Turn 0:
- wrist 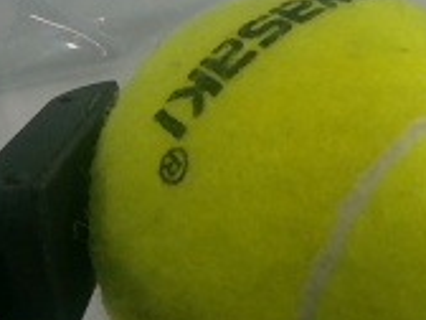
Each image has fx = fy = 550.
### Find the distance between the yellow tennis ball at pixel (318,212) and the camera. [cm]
6.2 centimeters

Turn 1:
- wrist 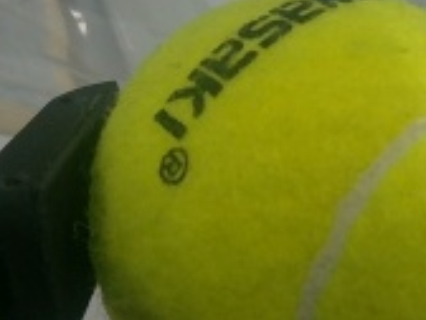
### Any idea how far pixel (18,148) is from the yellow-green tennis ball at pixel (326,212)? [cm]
4.7 centimeters

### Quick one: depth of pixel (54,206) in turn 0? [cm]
7.6 centimeters

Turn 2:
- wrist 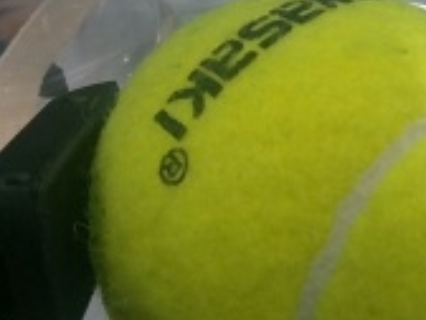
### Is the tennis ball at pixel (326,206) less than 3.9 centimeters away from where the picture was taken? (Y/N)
N

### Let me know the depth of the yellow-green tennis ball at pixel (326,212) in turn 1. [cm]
6.1 centimeters

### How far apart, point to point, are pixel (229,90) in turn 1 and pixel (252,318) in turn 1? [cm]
2.8 centimeters

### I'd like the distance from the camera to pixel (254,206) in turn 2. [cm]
6.4 centimeters

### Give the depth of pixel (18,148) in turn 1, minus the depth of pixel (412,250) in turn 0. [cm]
2.3 centimeters

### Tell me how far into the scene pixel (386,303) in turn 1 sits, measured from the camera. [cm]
6.1 centimeters

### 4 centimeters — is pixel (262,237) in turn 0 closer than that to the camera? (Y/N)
N

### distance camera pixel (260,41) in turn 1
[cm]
7.3 centimeters

